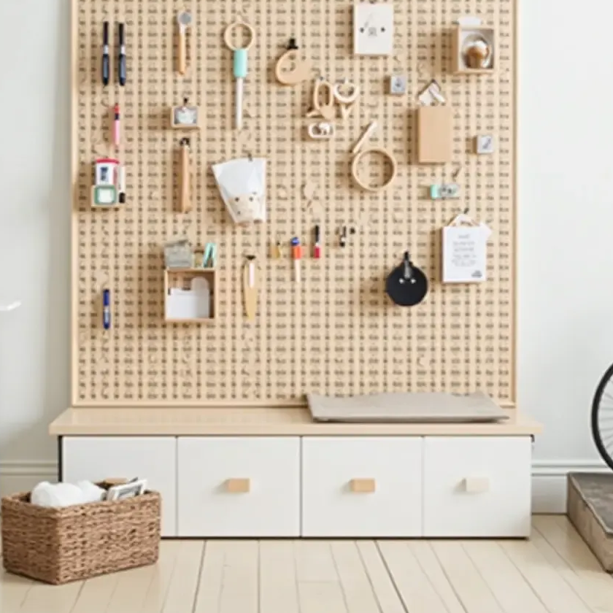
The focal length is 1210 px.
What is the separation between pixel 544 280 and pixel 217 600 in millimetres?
1794

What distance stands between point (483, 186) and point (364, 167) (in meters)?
0.44

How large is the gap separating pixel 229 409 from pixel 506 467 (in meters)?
1.01

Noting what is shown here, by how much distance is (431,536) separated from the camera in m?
4.05

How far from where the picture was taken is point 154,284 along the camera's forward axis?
4378 mm

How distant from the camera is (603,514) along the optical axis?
3852 mm

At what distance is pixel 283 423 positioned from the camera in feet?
13.3

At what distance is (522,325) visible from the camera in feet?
14.6

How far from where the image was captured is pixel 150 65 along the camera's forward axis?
4.33 meters

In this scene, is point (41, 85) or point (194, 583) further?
point (41, 85)

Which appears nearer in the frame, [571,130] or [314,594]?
[314,594]

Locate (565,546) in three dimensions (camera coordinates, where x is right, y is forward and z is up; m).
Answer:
(0.86, 3.99, -0.79)

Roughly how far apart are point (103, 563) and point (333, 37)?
1.99 metres

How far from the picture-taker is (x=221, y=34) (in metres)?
4.33

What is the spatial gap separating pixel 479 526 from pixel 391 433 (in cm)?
43

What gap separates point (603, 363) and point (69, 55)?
2259 mm

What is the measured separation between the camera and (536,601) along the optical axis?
340 cm

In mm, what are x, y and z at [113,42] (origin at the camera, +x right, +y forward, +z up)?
(-692, 4334, 947)

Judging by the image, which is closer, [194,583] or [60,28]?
[194,583]

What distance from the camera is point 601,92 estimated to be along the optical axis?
441 cm

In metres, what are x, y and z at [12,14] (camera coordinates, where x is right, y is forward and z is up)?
(-1.06, 4.35, 1.05)
